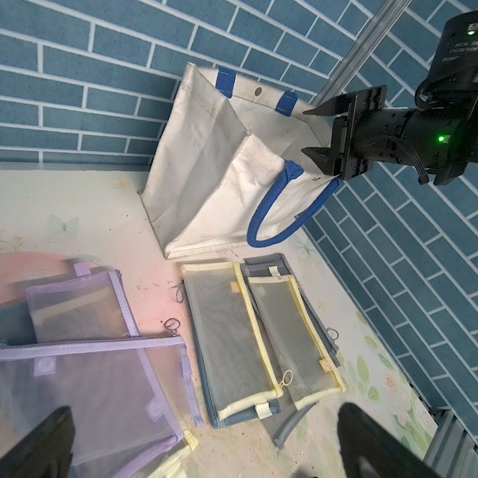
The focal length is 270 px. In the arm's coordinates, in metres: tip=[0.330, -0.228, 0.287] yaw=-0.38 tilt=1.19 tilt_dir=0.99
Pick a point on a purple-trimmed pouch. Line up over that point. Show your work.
Purple-trimmed pouch: pixel (122, 384)
Going straight down, the gripper lands at: (93, 456)
Error right in the image ≈ 0.018 m
Error up in the image ≈ 0.070 m
Image right, in the arm's axes = (cos(yaw), sin(yaw)) = (cos(-0.38), sin(-0.38)) = (0.929, -0.371)
Image up, in the arm's axes = (-sin(yaw), cos(yaw)) = (0.371, 0.929)
Move = error right * image right + error up * image up = 0.018 * (0.929, -0.371) + 0.070 * (0.371, 0.929) = (0.043, 0.058) m
Target = tip + move = (0.330, -0.228) + (0.043, 0.058) = (0.373, -0.170) m
Distance to move = sqrt(0.043^2 + 0.058^2) = 0.072 m
Lined up before the move (within 0.02 m)? 0.072 >= 0.02, so no
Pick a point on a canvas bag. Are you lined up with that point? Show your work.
Canvas bag: pixel (234, 178)
Going straight down, the gripper lands at: (93, 456)
Error right in the image ≈ 0.092 m
Error up in the image ≈ 0.294 m
Image right, in the arm's axes = (cos(yaw), sin(yaw)) = (cos(-0.38), sin(-0.38)) = (0.929, -0.371)
Image up, in the arm's axes = (-sin(yaw), cos(yaw)) = (0.371, 0.929)
Move = error right * image right + error up * image up = 0.092 * (0.929, -0.371) + 0.294 * (0.371, 0.929) = (0.195, 0.239) m
Target = tip + move = (0.330, -0.228) + (0.195, 0.239) = (0.525, 0.011) m
Distance to move = sqrt(0.195^2 + 0.239^2) = 0.308 m
Lined up (within 0.02 m)? 0.308 >= 0.02, so no
